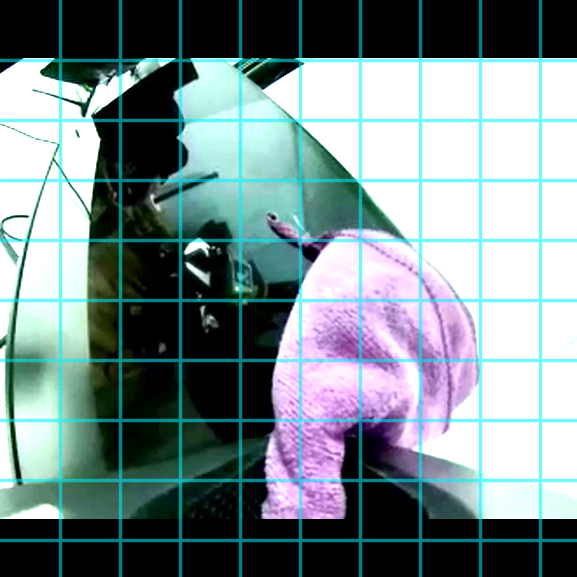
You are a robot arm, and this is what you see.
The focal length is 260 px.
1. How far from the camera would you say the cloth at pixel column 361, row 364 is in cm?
8.4cm.
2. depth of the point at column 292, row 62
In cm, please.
130.7cm.
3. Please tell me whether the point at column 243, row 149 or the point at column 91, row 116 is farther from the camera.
The point at column 91, row 116.
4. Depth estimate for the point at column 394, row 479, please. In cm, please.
6.0cm.
